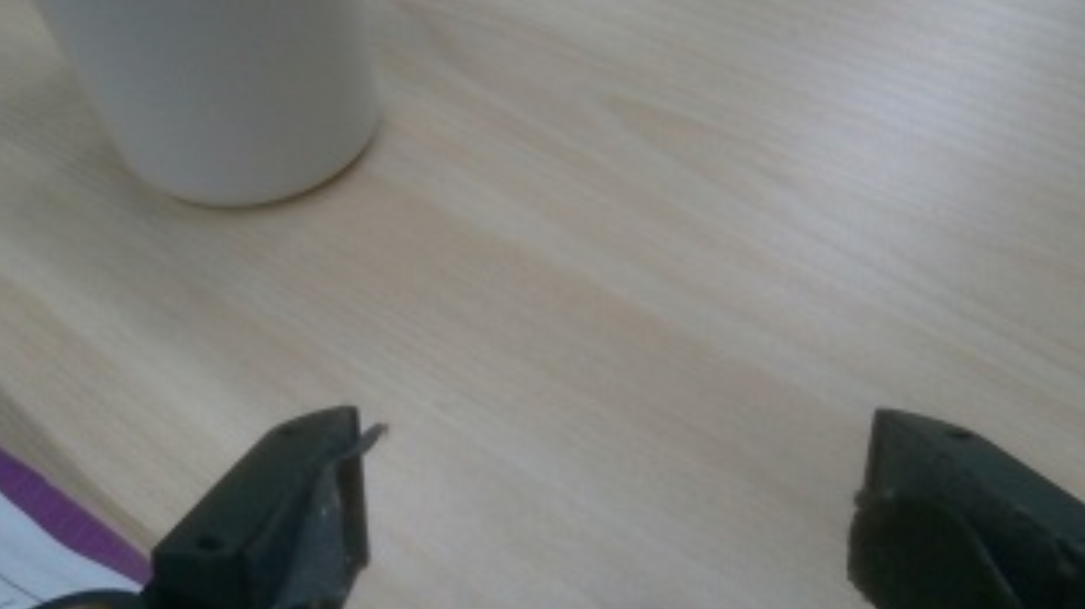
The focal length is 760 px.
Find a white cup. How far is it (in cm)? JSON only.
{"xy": [218, 64], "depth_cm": 16.4}
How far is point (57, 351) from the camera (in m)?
0.172
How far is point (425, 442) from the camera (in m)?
0.160
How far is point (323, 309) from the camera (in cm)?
18.0
